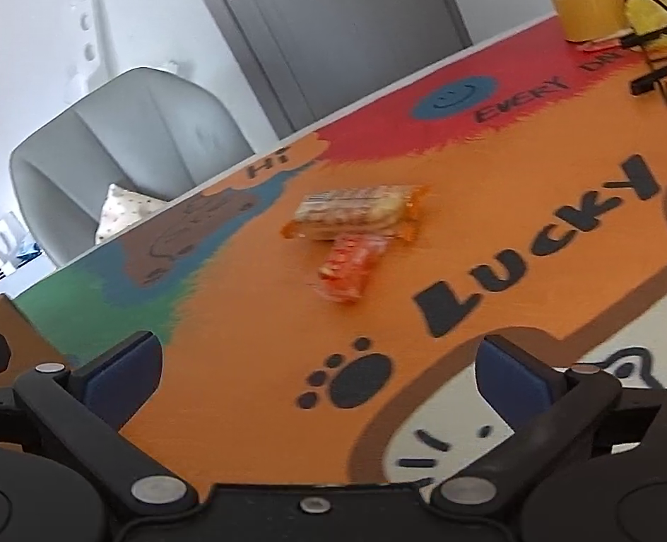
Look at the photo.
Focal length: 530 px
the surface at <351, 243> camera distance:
331 mm.
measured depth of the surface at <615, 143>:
320 mm.
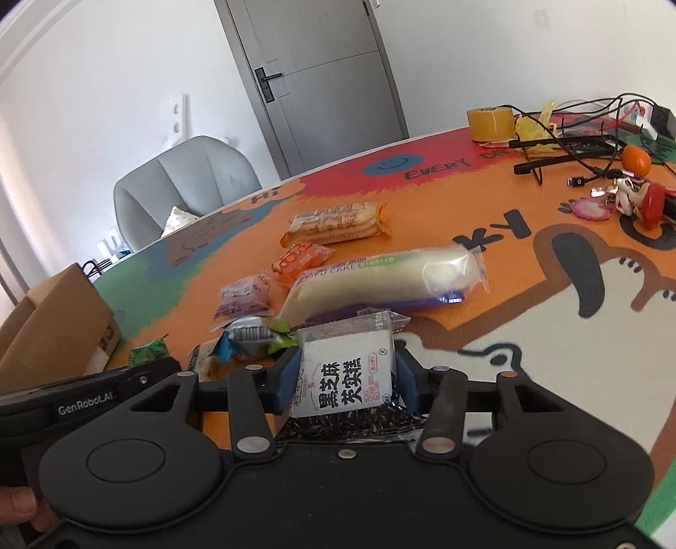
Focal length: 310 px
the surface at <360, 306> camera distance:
197 mm.
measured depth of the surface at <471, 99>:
1032 mm.
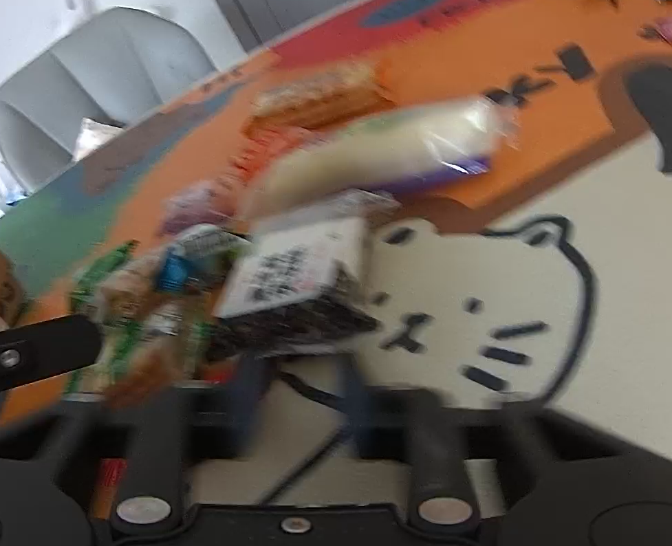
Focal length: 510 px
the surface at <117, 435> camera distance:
84 mm.
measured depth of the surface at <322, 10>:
1827 mm.
